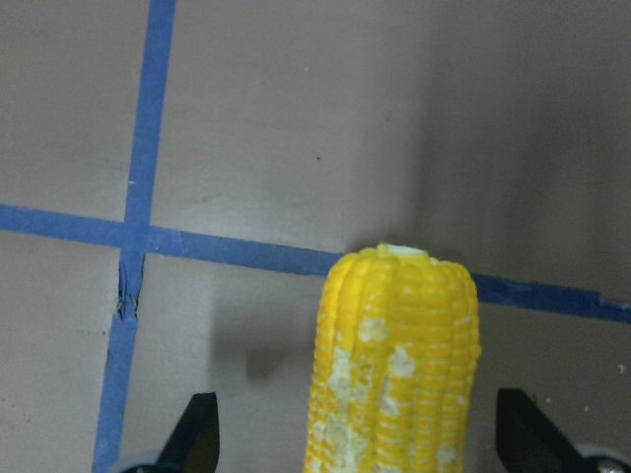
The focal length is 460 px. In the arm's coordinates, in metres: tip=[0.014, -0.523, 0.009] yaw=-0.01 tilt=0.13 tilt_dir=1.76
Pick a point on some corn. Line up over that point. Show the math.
Corn: pixel (397, 345)
Spot straight below the gripper: (353, 402)
Error right in the image: about 0.011 m
Error up in the image: about 0.028 m
Image right, in the arm's axes = (cos(yaw), sin(yaw)) = (cos(-0.01), sin(-0.01)) = (1.000, -0.010)
Image up, in the arm's axes = (-sin(yaw), cos(yaw)) = (0.010, 1.000)
Move = error right * image right + error up * image up = 0.011 * (1.000, -0.010) + 0.028 * (0.010, 1.000) = (0.011, 0.028) m
Goal = tip + move = (0.014, -0.523) + (0.011, 0.028) = (0.025, -0.495) m
Length of the move = sqrt(0.011^2 + 0.028^2) = 0.030 m
Already lined up (within 0.02 m)? 0.030 >= 0.02, so no
